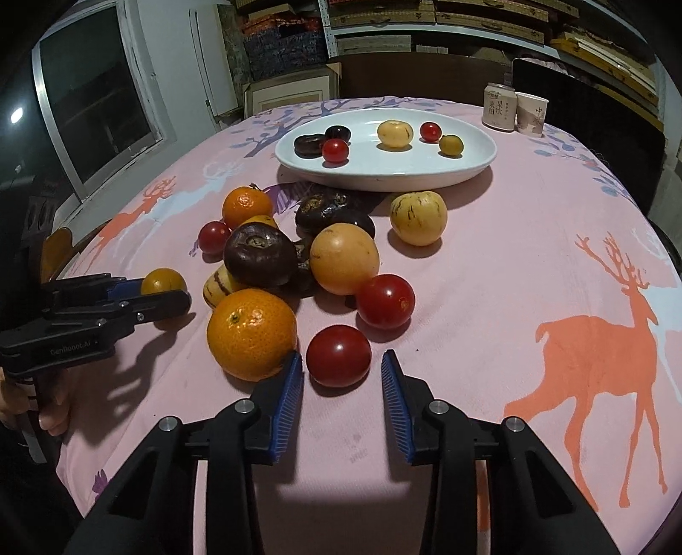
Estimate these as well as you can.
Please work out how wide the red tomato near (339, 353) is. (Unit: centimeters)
Approximately 3.0 centimeters
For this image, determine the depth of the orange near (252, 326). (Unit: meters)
Approximately 0.109 meters
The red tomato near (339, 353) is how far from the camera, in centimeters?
Approximately 11.1 centimeters
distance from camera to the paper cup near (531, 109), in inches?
Approximately 11.6 inches
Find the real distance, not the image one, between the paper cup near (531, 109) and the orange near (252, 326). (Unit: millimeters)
Approximately 548 millimeters
